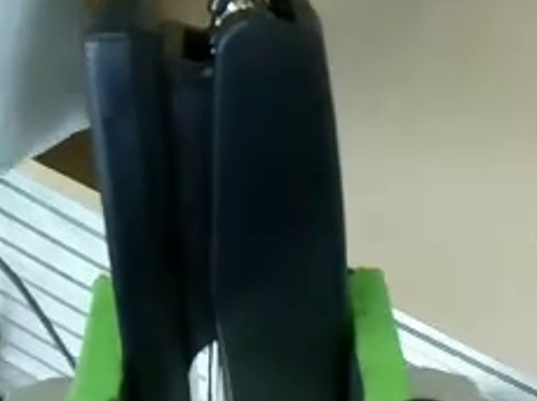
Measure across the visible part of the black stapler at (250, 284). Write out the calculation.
Actual span ≈ 3.4 cm
Edge pixels: (118, 298), (345, 275)
Span in pixels = √((345 - 118)² + (298 - 275)²) = 228 px
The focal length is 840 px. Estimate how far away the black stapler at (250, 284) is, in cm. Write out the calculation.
Depth = focal length · actual span / span in pixels = 840 · 3.4 / 228 = 12.5 cm
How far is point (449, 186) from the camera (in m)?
0.326
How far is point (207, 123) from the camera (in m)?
0.118
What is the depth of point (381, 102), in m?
0.319
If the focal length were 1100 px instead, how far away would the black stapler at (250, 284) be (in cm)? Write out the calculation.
Depth = focal length · actual span / span in pixels = 1100 · 3.4 / 228 = 16.4 cm
